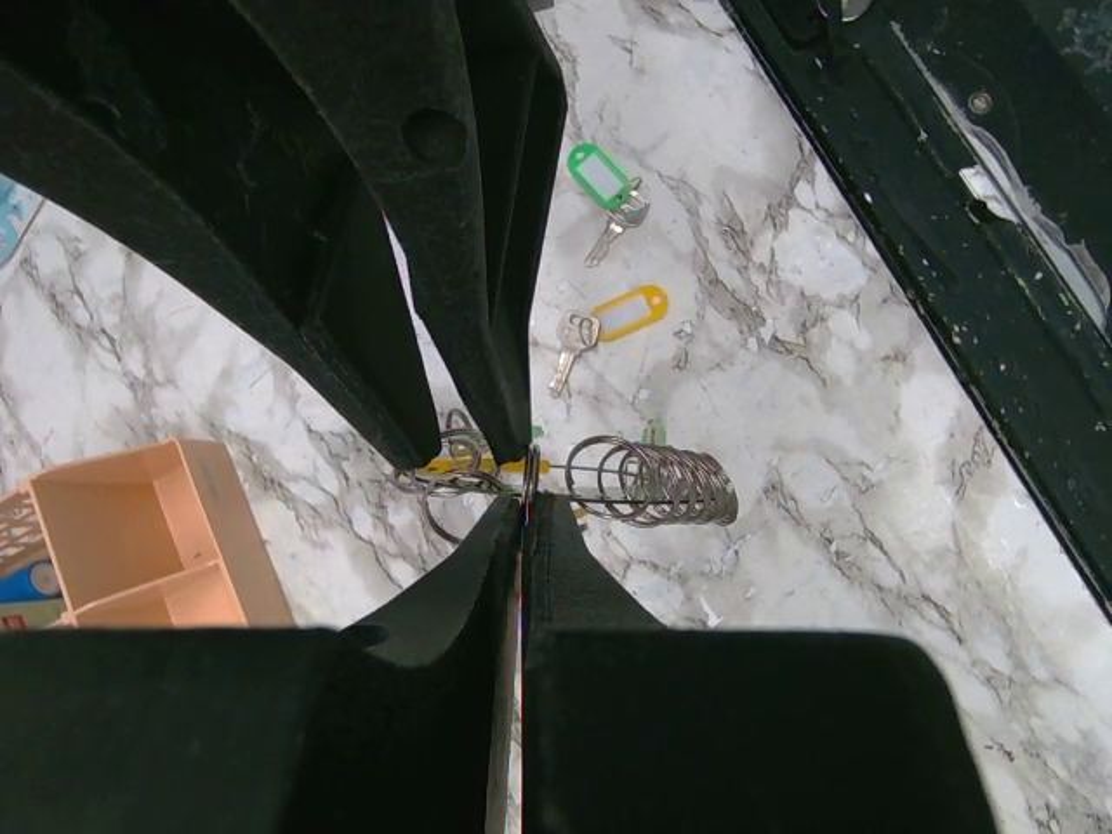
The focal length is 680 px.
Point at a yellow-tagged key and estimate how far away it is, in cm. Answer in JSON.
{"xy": [643, 304], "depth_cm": 40.3}
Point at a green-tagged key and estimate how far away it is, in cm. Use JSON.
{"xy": [593, 169], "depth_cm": 41.5}
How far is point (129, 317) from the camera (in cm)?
48.6
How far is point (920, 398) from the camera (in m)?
0.365
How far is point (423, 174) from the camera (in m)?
0.089
